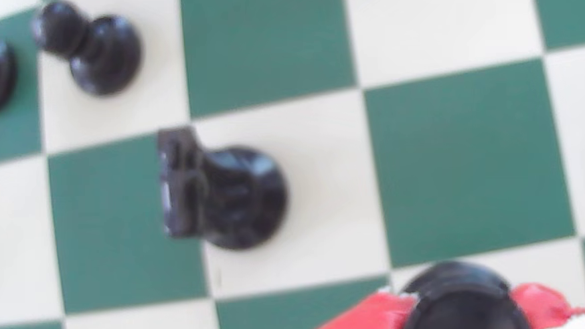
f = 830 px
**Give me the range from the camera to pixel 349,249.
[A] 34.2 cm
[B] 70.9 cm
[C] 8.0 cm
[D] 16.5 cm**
D

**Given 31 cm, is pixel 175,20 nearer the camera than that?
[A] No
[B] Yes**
B

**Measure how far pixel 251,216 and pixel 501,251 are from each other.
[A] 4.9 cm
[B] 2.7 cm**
A

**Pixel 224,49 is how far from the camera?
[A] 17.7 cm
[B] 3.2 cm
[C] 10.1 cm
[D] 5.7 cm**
A

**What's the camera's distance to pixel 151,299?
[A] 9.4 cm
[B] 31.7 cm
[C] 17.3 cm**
C

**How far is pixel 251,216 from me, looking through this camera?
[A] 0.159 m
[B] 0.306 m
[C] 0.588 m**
A

